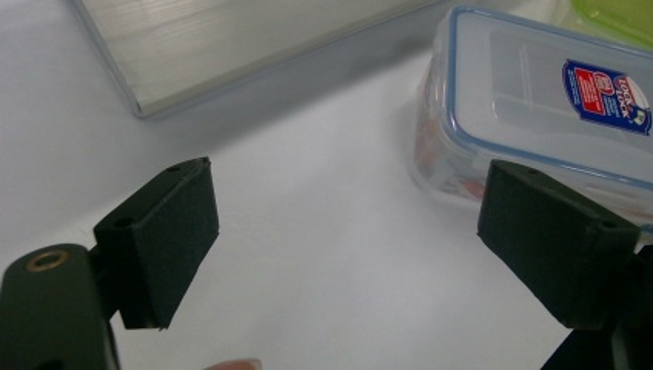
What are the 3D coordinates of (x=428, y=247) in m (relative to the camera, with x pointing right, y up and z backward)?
(0.067, -0.041, -0.218)

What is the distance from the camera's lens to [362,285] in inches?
7.90

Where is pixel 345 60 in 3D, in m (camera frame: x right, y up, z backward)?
(0.016, 0.105, -0.283)

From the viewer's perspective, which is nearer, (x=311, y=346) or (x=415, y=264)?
(x=311, y=346)

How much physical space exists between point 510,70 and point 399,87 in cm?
9.4

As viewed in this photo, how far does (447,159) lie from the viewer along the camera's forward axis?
0.186 meters

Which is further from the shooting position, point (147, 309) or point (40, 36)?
point (40, 36)

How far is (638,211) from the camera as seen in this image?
7.42 inches

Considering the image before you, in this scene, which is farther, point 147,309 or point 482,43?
point 482,43

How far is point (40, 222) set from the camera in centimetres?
18.9

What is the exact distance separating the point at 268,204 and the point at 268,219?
1.1cm

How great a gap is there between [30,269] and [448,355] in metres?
0.196

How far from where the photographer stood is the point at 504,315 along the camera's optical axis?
0.205 metres

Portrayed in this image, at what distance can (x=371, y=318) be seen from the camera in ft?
0.633

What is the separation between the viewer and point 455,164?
186mm

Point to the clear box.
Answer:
(538, 100)

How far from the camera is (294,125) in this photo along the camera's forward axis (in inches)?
9.68

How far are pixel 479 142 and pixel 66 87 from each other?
27.1 centimetres
